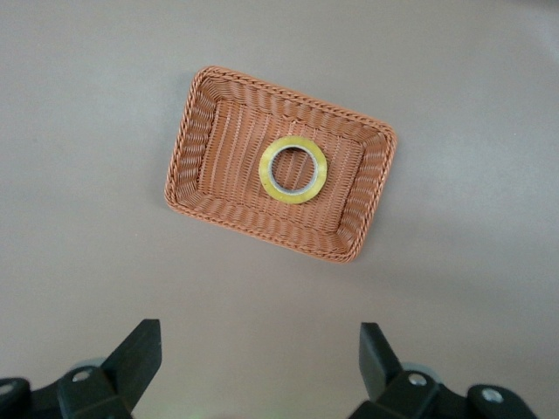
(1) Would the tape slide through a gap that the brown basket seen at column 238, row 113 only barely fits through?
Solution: yes
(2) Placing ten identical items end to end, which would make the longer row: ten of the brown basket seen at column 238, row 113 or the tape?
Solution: the brown basket
